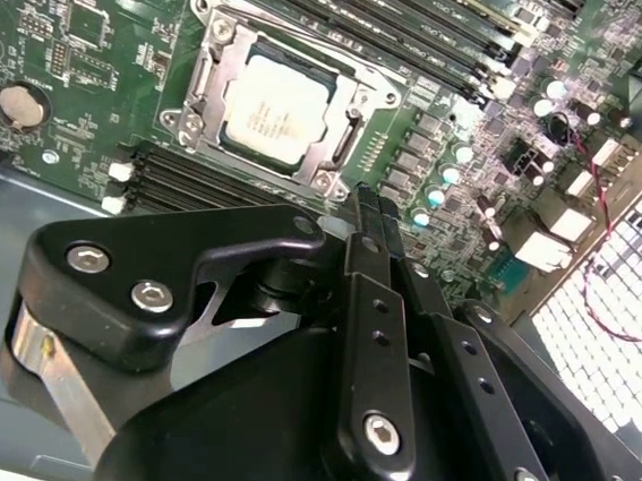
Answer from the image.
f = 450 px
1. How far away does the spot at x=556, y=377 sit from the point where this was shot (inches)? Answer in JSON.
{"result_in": 4}
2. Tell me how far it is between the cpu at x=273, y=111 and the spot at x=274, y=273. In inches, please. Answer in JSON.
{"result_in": 5}
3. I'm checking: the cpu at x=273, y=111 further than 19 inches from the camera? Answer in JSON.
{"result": false}
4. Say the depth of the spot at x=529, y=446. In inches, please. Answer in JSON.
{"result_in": 3}
